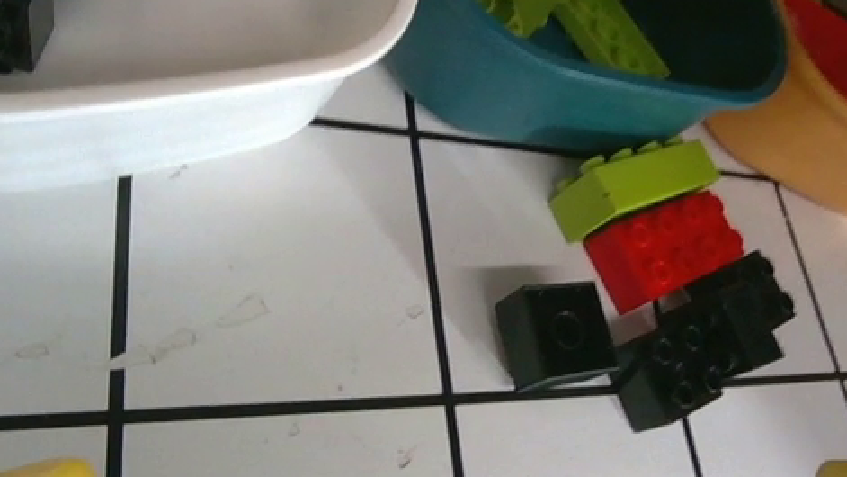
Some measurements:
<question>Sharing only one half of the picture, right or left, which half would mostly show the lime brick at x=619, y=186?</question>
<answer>right</answer>
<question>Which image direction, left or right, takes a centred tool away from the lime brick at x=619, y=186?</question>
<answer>left</answer>
